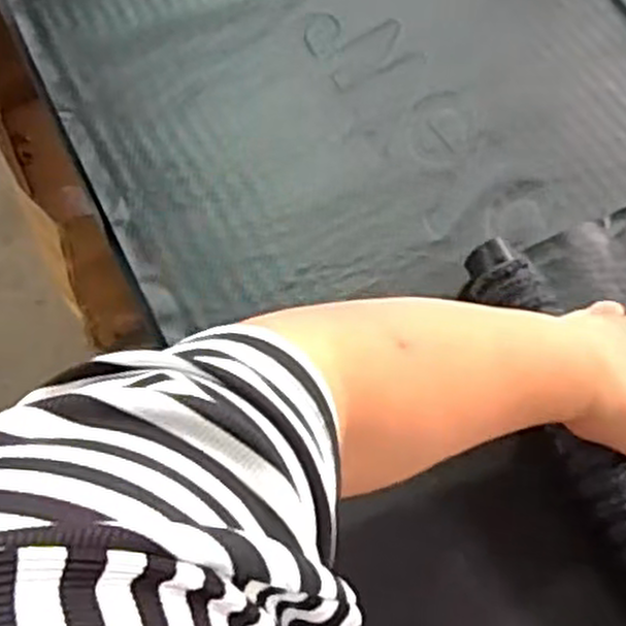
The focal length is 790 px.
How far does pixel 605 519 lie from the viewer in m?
0.56

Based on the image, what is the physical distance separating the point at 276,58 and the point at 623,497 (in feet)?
1.53

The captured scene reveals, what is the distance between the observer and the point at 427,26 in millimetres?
765

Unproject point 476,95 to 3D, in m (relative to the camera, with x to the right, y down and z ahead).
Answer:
(0.153, -0.207, 0.733)

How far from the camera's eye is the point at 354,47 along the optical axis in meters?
0.74

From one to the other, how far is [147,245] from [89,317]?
79.2cm

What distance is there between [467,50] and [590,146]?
0.489 feet

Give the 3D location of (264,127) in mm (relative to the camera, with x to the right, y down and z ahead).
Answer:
(-44, -168, 692)

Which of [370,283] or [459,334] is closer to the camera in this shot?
[459,334]

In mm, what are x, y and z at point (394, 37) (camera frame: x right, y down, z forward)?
(79, -272, 753)

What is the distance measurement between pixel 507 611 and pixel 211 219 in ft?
1.15

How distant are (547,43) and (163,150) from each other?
1.317 feet

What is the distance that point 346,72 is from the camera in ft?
2.39

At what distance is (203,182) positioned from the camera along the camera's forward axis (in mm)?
657

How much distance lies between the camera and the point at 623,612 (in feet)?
1.80

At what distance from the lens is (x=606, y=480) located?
564mm

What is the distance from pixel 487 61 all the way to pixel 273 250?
0.30 meters

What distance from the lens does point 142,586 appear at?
186 mm

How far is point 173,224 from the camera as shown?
63.6 cm
